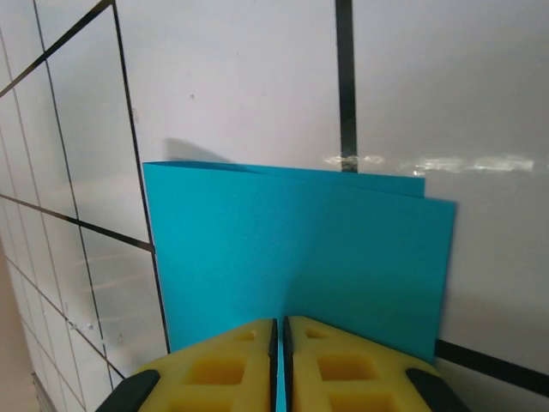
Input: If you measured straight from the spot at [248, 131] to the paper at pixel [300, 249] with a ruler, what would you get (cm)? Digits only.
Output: 3
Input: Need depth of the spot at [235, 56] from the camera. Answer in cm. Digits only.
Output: 9
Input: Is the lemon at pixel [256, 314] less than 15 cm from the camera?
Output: Can't see any lemon.
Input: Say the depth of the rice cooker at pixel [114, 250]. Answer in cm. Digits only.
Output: Not in the image.
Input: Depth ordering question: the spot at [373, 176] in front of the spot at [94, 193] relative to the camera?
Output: Yep.
